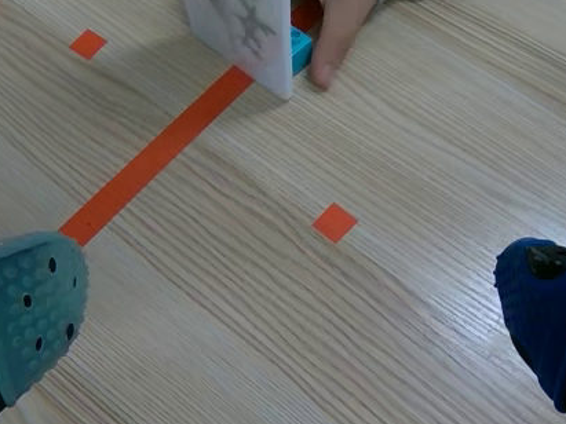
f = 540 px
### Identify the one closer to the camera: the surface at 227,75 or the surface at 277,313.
the surface at 277,313

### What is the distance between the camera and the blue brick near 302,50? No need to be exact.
approx. 36 cm

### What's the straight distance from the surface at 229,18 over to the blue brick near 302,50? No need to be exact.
approx. 5 cm

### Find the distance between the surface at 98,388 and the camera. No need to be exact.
approx. 29 cm

